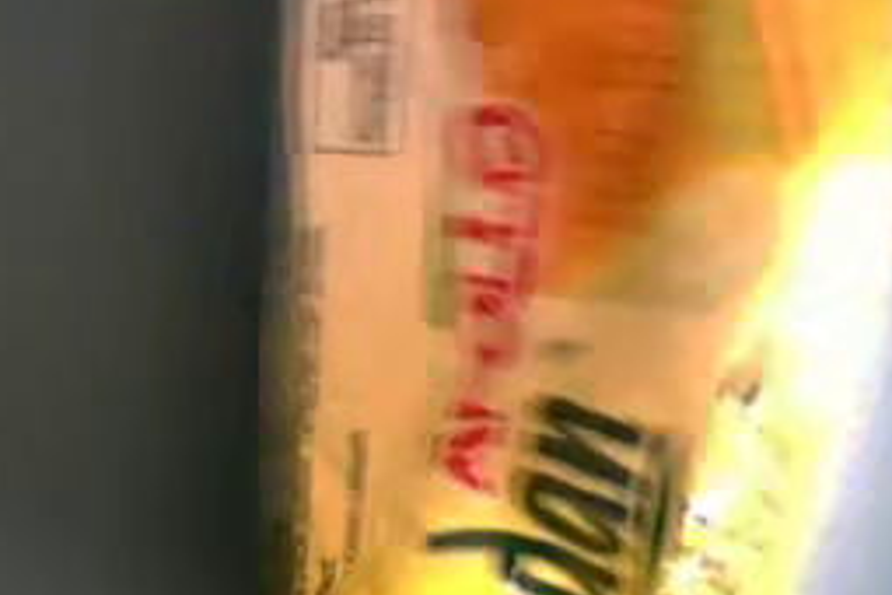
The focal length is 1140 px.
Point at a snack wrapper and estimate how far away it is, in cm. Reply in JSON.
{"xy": [606, 29], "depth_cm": 7.6}
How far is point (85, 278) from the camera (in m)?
0.089
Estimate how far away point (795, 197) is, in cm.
8.2
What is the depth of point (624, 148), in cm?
7.8
